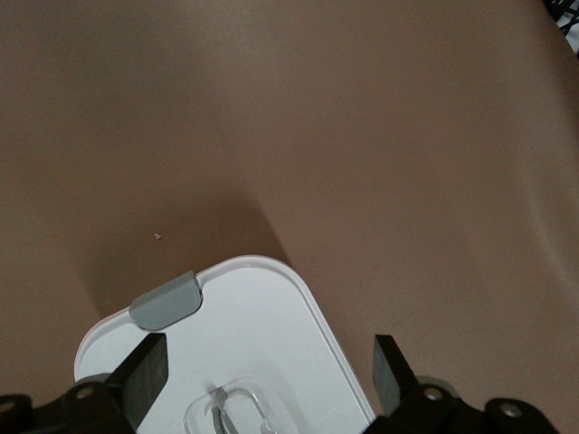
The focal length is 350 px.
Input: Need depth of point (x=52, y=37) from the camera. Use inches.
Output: 17
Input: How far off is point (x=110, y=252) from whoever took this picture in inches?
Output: 18
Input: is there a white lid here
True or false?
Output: true
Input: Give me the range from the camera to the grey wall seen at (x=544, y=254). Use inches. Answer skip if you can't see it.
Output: skip
